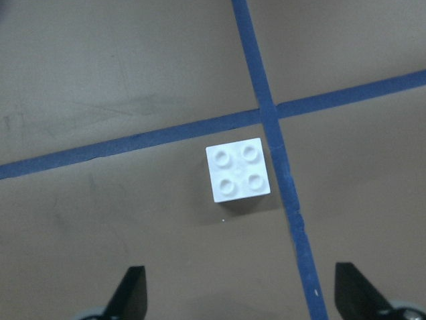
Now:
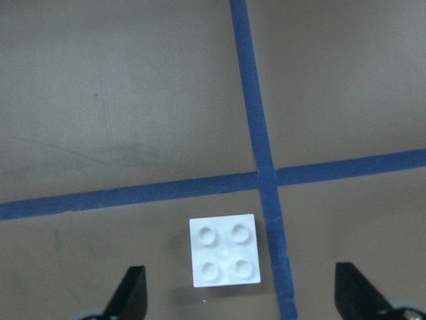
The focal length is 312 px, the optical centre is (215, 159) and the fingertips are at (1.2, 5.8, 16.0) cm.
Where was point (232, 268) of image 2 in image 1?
[245, 182]
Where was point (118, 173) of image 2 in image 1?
[139, 121]
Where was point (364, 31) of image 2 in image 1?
out of view
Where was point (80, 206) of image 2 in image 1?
[108, 152]
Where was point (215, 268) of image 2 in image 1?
[231, 184]
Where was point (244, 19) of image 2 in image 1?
out of view
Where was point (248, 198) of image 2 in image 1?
[254, 131]
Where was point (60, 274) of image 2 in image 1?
[96, 210]
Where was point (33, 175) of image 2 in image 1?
[64, 129]
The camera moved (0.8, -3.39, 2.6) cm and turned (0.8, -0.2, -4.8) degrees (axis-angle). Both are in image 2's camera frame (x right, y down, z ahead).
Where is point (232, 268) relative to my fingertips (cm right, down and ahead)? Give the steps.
Match in image 1: (245, 182)
Lens distortion: small
Without the rotation = (245, 182) rotated by (-0.8, 0.2, 4.8) degrees = (244, 189)
Disparity in y = 189 - 268 = -79 px
Pixels from centre = 189 - 159 = 30 px
Depth = (focal length × move down - pixels from centre × move ahead) / disparity = (312 × (-3.39) - 30 × 2.6) / (-79) = (-1057.68 - 78) / (-79) = -1135.68 / (-79) = 14.4 cm
Right of the camera = (x - centre x) × depth / focal length = (232 - 215) × 14.4 / 312 = 0.8 cm
Down from the camera = (y - centre y) × depth / focal length = (268 - 159) × 14.4 / 312 = 5.0 cm
Offset = (right, down, depth) - fingertips = (0.8, 5.0, 14.4) - (1.2, 5.8, 16.0) = (-0.4, -0.8, -1.6) cm
Between the fingers? yes
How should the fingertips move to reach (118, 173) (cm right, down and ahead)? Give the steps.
Match in image 1: (139, 121)
Lens distortion: small
Without the rotation = (139, 121) rotated by (-0.8, 0.2, 4.8) degrees = (144, 119)
Disparity in y = 119 - 173 = -54 px
Pixels from centre = 119 - 159 = -40 px
Depth = (focal length × move down - pixels from centre × move ahead) / disparity = (312 × (-3.39) - (-40) × 2.6) / (-54) = (-1057.68 - (-104)) / (-54) = -953.68 / (-54) = 17.7 cm
Right of the camera = (x - centre x) × depth / focal length = (118 - 215) × 17.7 / 312 = -5.5 cm
Down from the camera = (y - centre y) × depth / focal length = (173 - 159) × 17.7 / 312 = 0.8 cm
Offset = (right, down, depth) - fingertips = (-5.5, 0.8, 17.7) - (1.2, 5.8, 16.0) = (-6.7, -5.0, 1.7) cm
Between the fingers? no
